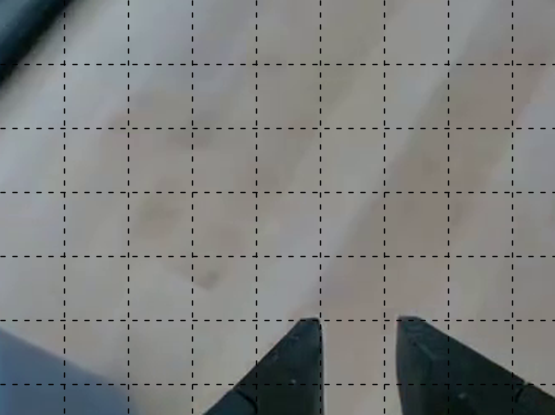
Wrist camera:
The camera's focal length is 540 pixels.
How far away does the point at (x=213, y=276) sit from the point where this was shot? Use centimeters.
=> ~28.3 cm
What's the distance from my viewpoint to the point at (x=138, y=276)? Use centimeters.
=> ~29.9 cm
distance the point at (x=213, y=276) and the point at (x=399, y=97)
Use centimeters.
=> ~13.9 cm
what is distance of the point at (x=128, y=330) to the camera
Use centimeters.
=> ~28.5 cm
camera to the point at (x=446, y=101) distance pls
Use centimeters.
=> ~28.6 cm
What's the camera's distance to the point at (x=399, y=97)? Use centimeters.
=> ~29.7 cm
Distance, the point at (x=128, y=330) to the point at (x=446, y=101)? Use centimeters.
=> ~20.7 cm
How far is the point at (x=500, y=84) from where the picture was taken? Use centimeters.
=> ~28.0 cm
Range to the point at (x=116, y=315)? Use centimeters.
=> ~29.2 cm
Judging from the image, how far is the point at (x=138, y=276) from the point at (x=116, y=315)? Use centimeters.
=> ~2.3 cm
